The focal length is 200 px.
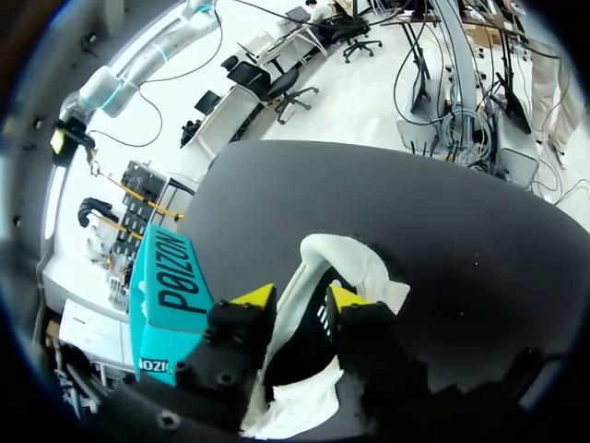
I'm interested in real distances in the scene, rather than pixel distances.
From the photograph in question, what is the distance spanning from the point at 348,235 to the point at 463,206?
0.495 feet

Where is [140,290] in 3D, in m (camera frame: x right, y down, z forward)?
(-0.571, 0.262, 0.492)

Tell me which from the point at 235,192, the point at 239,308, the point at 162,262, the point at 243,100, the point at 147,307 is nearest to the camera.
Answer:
the point at 239,308

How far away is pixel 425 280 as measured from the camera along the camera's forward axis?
16.2cm

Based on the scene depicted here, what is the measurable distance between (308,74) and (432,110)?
9.038 feet

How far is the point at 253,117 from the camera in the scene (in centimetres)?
294.1

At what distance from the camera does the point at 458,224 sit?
15.8 cm

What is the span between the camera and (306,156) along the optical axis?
368 mm

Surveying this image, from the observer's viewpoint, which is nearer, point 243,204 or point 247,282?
point 247,282

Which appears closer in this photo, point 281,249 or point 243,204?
point 281,249

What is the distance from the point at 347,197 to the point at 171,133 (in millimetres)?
2930

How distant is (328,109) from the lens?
1767 millimetres

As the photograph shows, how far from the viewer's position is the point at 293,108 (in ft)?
7.325

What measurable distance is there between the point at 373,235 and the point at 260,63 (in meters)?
3.036

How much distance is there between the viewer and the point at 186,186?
2472mm

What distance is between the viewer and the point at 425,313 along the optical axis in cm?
14.7

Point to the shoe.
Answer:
[346,259]

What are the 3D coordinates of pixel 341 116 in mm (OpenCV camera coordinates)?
(396, -929, 1589)
